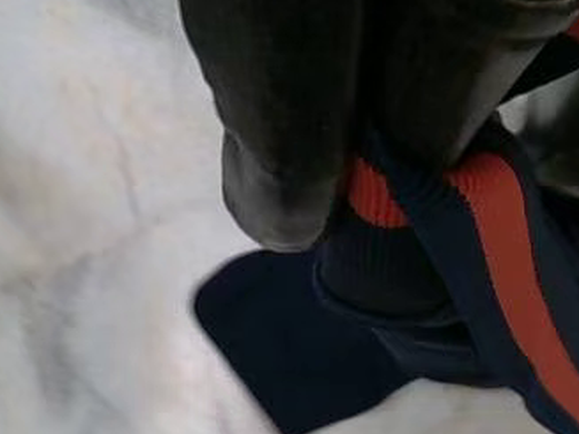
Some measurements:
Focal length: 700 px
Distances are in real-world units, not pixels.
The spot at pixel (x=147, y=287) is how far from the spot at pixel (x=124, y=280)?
Around 2.3 centimeters
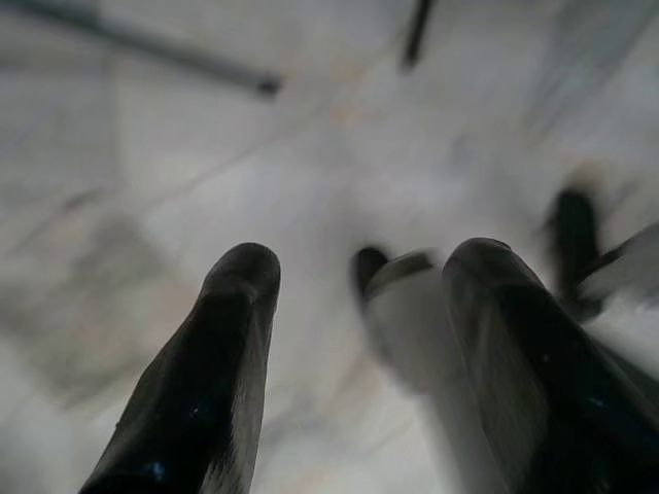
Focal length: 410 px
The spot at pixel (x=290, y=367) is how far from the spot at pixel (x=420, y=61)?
Around 47.7 centimeters
